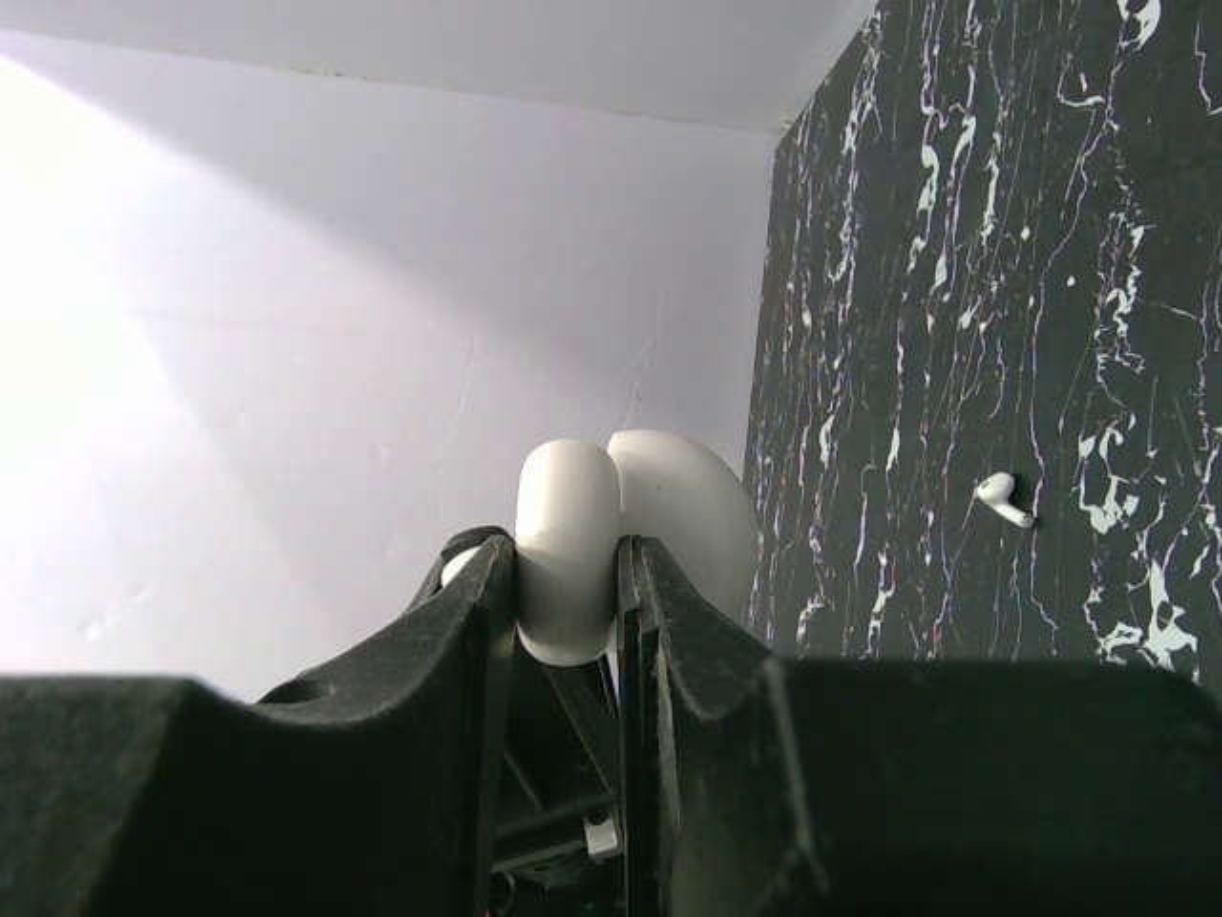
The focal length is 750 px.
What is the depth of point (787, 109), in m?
0.81
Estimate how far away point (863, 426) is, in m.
0.52
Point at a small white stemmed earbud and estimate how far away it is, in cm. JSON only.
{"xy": [995, 491], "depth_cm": 34.0}
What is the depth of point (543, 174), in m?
0.86
